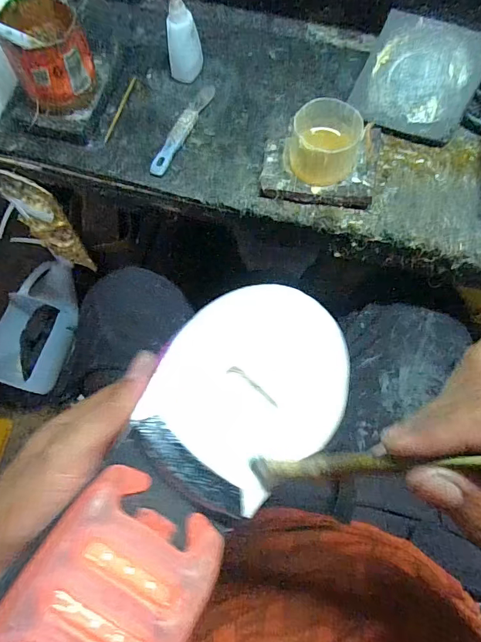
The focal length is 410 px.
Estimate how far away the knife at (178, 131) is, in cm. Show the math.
Edges: (209, 85), (152, 176)
Real size across the line of sight ≈ 12.1 cm
Size in the image = sqrt((209 - 152)^2 + (176 - 85)^2) = 107 px
Depth = focal length * real size / size in the image = 410 * 12.1 / 107 = 46.4 cm
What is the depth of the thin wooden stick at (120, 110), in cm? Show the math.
Edges: (135, 77), (104, 143)
Real size across the line of sight ≈ 8.6 cm
Size in the image = sqrt((135 - 104)^2 + (143 - 77)^2) = 73 px
Depth = focal length * real size / size in the image = 410 * 8.6 / 73 = 48.3 cm
